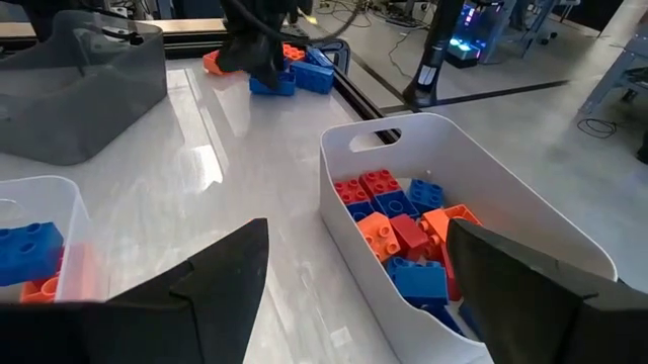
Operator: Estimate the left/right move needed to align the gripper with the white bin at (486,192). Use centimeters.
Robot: right: 13.3 cm
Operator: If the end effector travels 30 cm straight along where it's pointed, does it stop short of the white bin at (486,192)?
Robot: no
